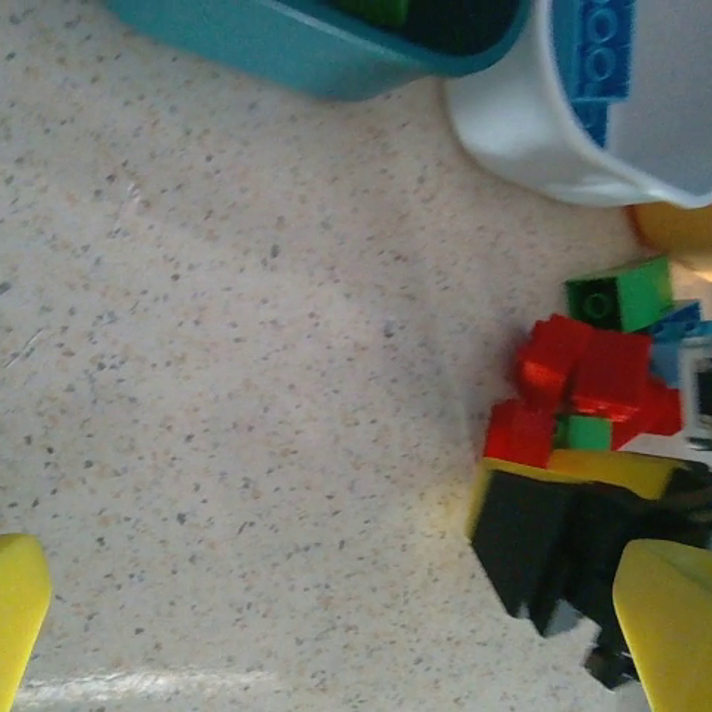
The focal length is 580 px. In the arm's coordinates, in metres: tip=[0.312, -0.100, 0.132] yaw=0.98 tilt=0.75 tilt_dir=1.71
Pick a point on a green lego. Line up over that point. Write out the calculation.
Green lego: at (626, 297)
Going straight down, the gripper lands at: (124, 457)
Offset right in the picture ~ 0.247 m
Offset up in the picture ~ 0.064 m
Picture right, in the arm's axes = (cos(yaw), sin(yaw)) = (cos(0.98), sin(0.98)) = (0.557, 0.830)
Picture up, in the arm's axes = (-sin(yaw), cos(yaw)) = (-0.830, 0.557)
Move = offset right * picture right + offset up * picture up = 0.247 * (0.557, 0.830) + 0.064 * (-0.830, 0.557) = (0.084, 0.241) m
Goal = tip + move = (0.312, -0.100) + (0.084, 0.241) = (0.396, 0.141) m
Length of the move = sqrt(0.084**2 + 0.241**2) = 0.255 m
Lined up before the move (within 0.02 m)? 0.255 >= 0.02, so no
